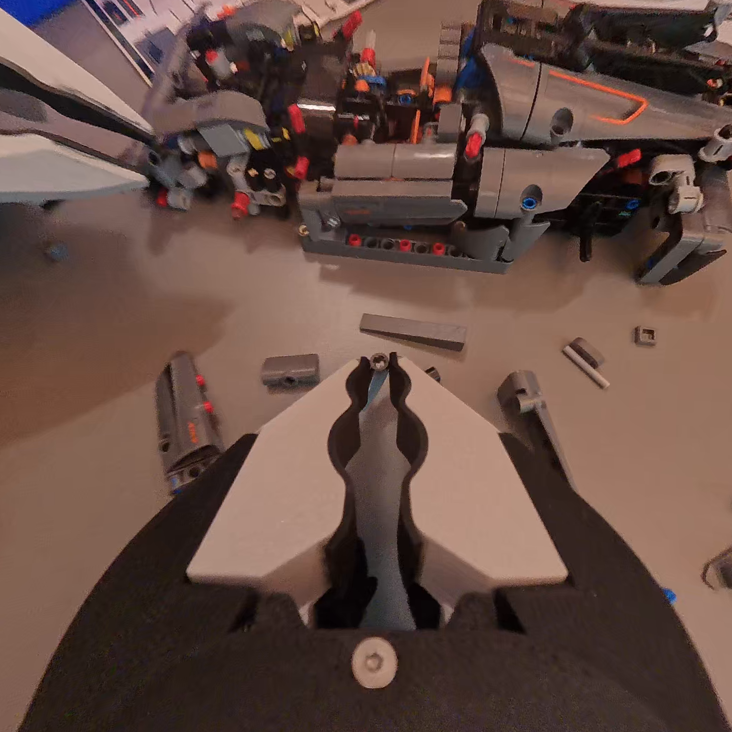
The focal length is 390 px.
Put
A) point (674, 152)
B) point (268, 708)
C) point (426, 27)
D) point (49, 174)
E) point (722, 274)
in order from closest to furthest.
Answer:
point (268, 708)
point (49, 174)
point (674, 152)
point (722, 274)
point (426, 27)

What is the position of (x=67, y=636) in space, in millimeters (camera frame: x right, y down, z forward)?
(-43, 39, 54)

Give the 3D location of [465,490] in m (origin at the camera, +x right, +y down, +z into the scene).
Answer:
(0.021, 0.026, 0.077)

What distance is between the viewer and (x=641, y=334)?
0.17 meters

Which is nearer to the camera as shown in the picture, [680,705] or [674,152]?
[680,705]

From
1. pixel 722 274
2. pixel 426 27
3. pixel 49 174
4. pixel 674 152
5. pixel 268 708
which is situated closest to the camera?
pixel 268 708

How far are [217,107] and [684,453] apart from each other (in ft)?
0.79

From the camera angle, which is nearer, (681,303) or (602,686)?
(602,686)

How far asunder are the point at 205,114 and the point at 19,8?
214mm

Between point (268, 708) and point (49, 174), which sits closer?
point (268, 708)

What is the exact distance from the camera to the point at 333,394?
0.11 m

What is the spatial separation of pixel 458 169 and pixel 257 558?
0.537ft

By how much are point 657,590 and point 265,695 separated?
0.06m

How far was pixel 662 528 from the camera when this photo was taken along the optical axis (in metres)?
0.14

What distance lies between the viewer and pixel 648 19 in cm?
15.1

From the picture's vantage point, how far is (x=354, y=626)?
13.7 cm

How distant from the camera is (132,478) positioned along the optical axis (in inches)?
6.52

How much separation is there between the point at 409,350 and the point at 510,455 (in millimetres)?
97

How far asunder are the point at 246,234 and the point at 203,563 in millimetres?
179

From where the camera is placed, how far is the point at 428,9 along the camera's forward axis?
0.26 metres

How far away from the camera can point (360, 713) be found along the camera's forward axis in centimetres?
4.2

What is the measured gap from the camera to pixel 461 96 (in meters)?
0.16

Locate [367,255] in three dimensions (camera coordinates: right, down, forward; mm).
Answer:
(1, -53, 195)
